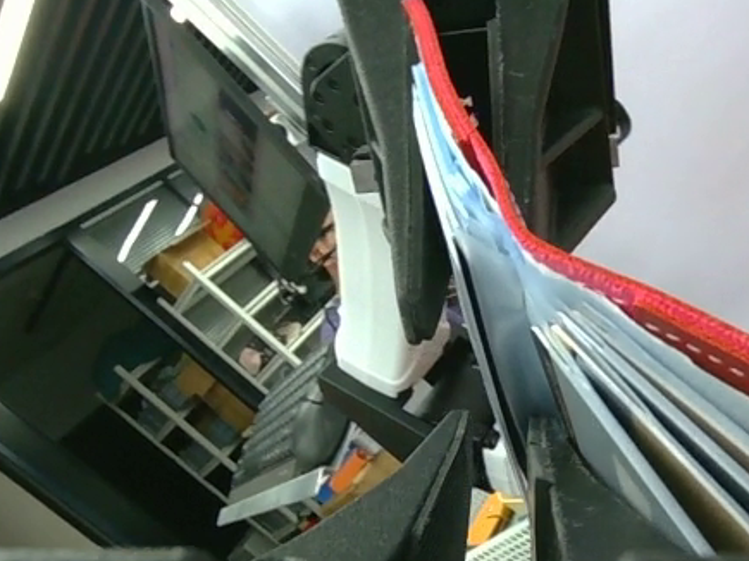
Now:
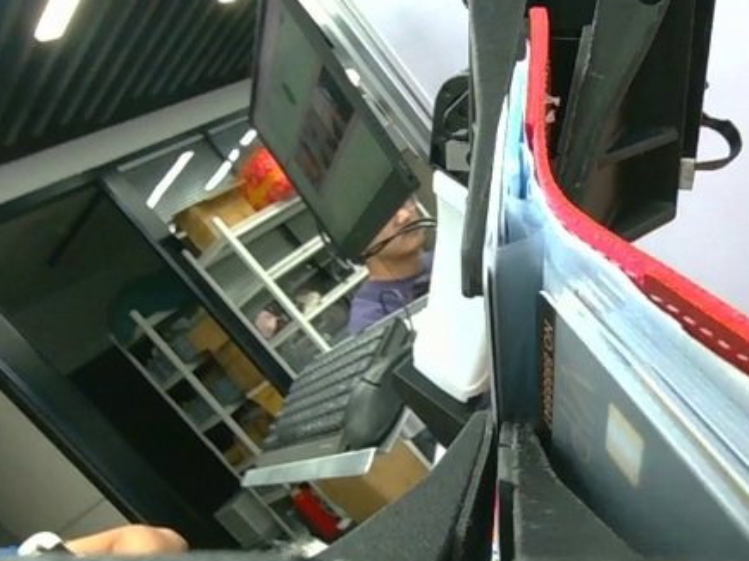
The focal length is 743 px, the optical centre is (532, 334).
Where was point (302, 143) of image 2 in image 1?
[221, 170]
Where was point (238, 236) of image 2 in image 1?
[210, 277]
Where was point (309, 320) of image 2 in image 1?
[292, 351]
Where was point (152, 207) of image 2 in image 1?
[122, 260]
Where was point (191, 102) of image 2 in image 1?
[146, 150]
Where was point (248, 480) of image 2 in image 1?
[222, 519]
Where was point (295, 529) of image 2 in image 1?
out of view
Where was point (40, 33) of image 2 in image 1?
out of view
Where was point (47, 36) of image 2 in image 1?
out of view
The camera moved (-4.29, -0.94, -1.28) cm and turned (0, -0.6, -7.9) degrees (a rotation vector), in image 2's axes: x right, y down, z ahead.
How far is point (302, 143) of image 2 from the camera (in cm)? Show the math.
In image 1: (221, 170)
Lens distortion: small
With the camera's turn undone = (221, 170) rotated by (0, 0.6, 7.9) degrees = (255, 130)
Shift in x = 255 - 302 = -47 px
Pixels from centre = 255 - 532 = -277 px
Depth = (focal length * move right - pixels from centre * move ahead) / shift = (743 * (-4.29) - (-277) * (-1.28)) / (-47) = (-3187.47 - 354.56) / (-47) = -3542.03 / (-47) = 75.4 cm
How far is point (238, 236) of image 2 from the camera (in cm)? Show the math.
In image 1: (210, 277)
Lens distortion: small
With the camera's turn undone = (210, 277) rotated by (0, 0.6, 7.9) degrees = (230, 234)
Shift in x = 230 - 238 = -8 px, too small to triangulate
Depth by eye ≈ 433.1 cm
